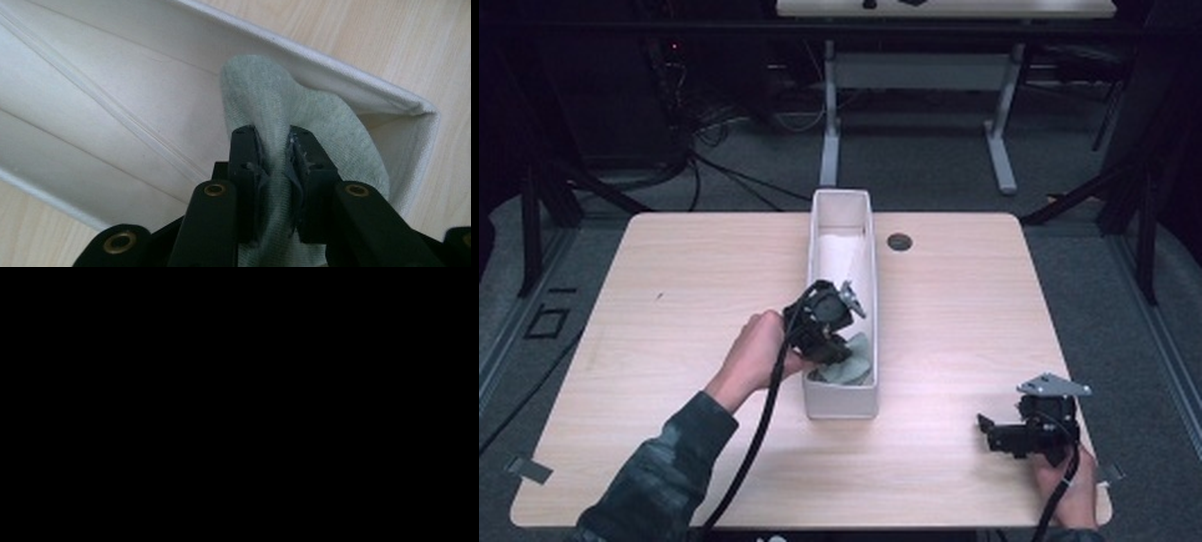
<question>distance camera the cloth at (331, 118)</question>
<answer>125 millimeters.</answer>
<question>Between pixel (86, 107) and pixel (316, 56), what's closest to the camera?</question>
<answer>Pixel (316, 56).</answer>
<question>Is the distance from the camera to pixel (188, 144) smaller than the distance from the camera to pixel (234, 45)?</question>
<answer>Nope.</answer>
<question>Find the distance between the bin at (96, 110) and the camera.</question>
<answer>219 millimeters.</answer>
<question>What is the depth value of pixel (59, 125)?</question>
<answer>220 millimeters.</answer>
